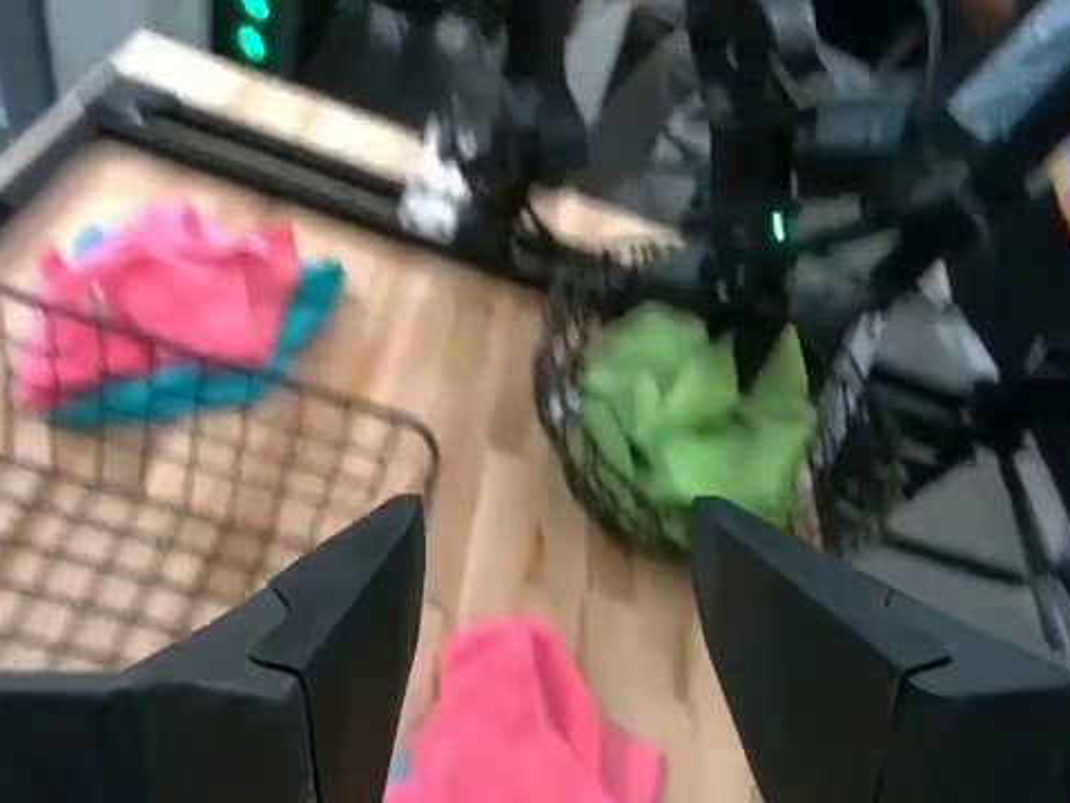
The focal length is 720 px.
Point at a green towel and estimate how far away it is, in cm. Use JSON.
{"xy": [696, 436], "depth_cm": 54.0}
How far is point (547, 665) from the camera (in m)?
0.470
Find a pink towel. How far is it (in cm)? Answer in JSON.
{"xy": [518, 743], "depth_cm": 41.1}
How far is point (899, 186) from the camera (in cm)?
43.9
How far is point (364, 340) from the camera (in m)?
0.619
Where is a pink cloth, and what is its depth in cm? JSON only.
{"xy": [190, 282], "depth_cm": 52.8}
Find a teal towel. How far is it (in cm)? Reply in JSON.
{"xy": [161, 398], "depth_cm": 51.1}
